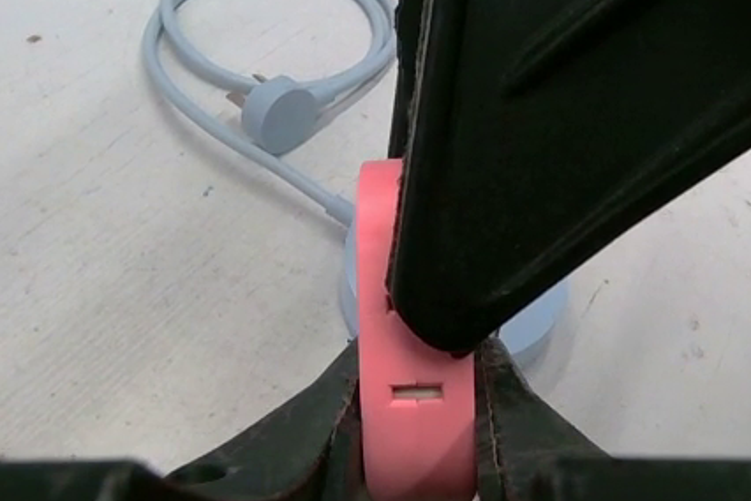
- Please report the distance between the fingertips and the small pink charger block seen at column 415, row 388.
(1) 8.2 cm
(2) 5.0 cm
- 2
